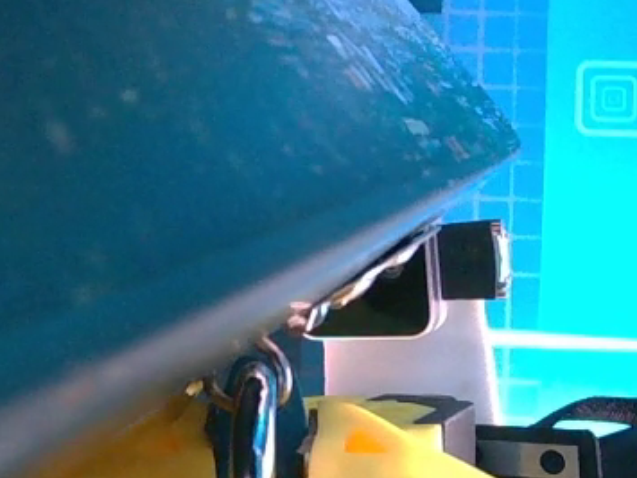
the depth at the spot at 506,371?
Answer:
72.7 centimeters.
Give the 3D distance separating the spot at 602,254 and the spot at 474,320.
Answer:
56.3 centimeters.
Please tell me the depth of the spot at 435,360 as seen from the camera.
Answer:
21.2 centimeters.
